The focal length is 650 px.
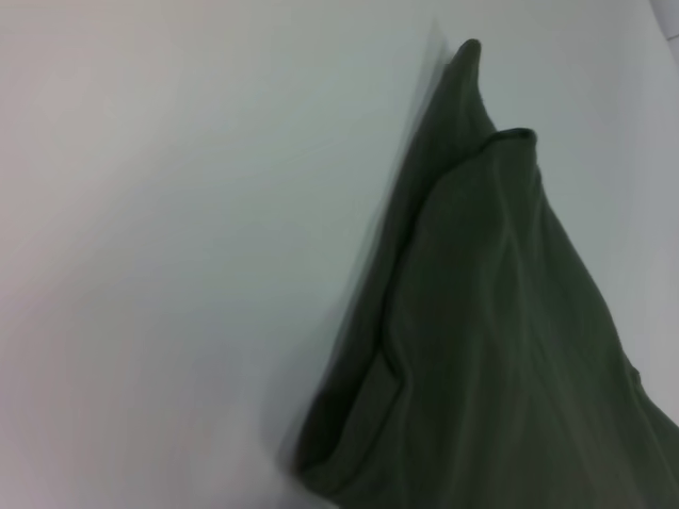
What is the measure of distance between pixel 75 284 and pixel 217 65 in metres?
0.079

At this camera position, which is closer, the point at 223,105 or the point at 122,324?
the point at 122,324

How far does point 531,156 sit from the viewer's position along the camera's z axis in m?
0.277

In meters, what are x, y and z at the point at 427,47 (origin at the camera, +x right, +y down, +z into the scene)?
(0.040, -0.094, 0.296)

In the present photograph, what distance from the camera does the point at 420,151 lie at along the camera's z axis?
10.20 inches

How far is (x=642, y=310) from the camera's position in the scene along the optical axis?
20.44 inches

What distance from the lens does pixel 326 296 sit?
0.207 meters

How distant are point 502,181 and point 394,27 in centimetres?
8.0

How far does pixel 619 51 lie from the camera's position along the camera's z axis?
2.125 feet

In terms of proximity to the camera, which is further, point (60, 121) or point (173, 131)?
point (173, 131)

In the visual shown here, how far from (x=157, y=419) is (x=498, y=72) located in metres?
0.283

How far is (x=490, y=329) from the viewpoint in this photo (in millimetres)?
225

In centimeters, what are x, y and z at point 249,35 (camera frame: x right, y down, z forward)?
(-2.7, -6.7, 20.0)

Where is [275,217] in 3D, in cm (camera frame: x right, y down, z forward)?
(-1.9, -1.1, 19.5)

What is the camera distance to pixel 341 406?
0.196 meters

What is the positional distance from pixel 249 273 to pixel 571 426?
15.7cm

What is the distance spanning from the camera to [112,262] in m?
0.149

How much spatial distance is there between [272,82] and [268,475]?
118mm

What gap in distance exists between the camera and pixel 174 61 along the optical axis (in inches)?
6.87

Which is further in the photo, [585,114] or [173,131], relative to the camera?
[585,114]

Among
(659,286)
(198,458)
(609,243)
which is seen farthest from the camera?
(659,286)

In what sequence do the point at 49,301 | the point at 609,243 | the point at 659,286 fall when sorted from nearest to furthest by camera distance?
the point at 49,301, the point at 609,243, the point at 659,286

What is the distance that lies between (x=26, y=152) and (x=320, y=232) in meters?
0.094
